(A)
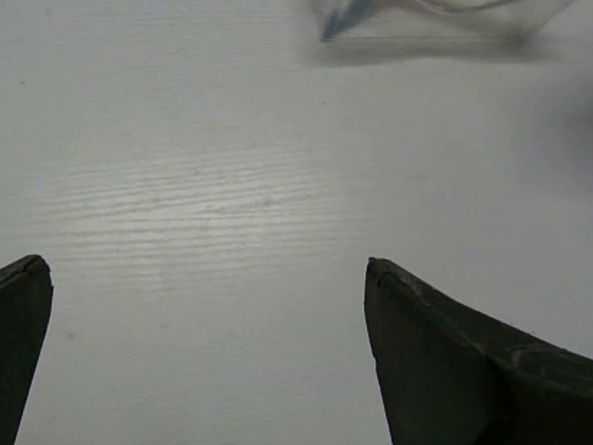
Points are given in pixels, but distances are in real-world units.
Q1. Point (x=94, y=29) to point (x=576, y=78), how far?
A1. Looks like 340 mm.

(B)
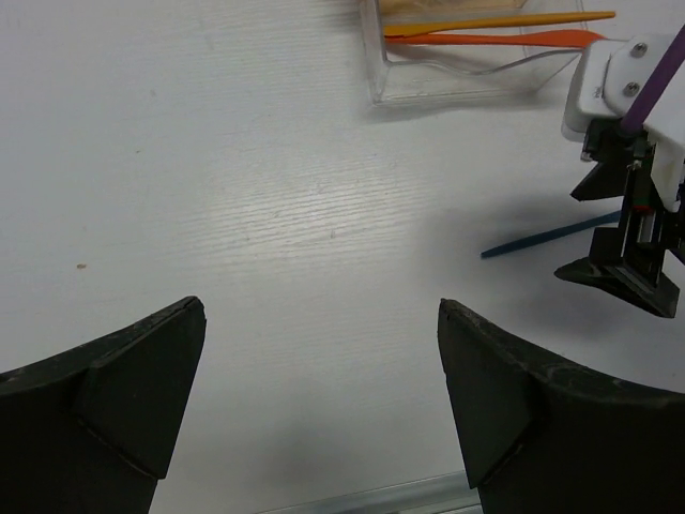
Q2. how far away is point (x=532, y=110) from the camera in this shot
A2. About 371 mm from the camera.

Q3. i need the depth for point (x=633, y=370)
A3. Roughly 348 mm.

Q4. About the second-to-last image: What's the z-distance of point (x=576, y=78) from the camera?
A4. Depth: 426 mm.

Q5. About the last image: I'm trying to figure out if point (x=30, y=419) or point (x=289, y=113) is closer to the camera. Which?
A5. Point (x=30, y=419) is nearer.

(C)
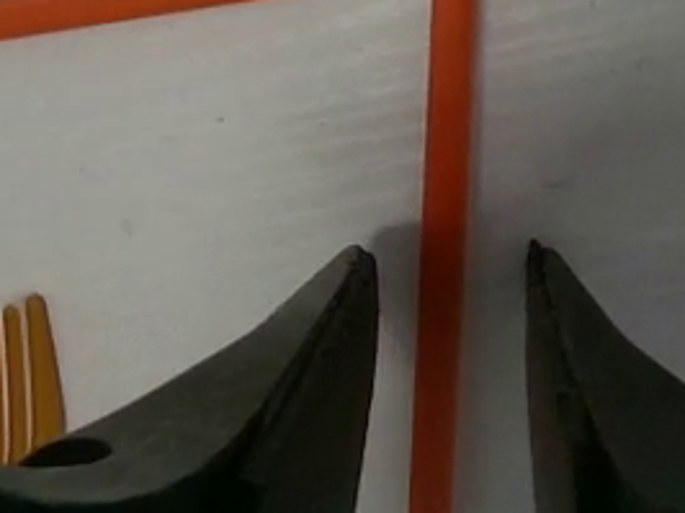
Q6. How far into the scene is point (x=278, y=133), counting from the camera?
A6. I'd say 149 mm.

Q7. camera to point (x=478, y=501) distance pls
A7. About 171 mm from the camera.

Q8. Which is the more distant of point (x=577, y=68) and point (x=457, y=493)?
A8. I'd go with point (x=457, y=493).

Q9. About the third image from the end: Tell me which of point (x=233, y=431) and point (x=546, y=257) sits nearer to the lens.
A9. point (x=233, y=431)

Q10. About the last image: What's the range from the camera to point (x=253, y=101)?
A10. Point (x=253, y=101) sits about 148 mm away.

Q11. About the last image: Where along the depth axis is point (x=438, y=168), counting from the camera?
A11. It's roughly 144 mm from the lens.

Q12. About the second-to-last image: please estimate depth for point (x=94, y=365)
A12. It's about 85 mm away.

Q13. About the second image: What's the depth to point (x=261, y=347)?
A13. Approximately 329 mm.

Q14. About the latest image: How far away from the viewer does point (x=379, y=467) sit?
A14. Its depth is about 172 mm.

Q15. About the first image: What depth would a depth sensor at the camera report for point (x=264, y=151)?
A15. Estimated at 362 mm.

